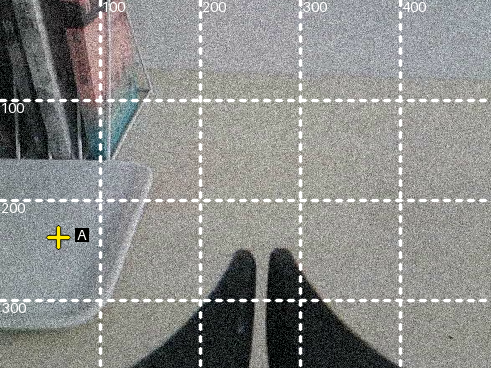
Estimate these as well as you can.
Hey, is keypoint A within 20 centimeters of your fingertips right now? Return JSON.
{"estimate": false}
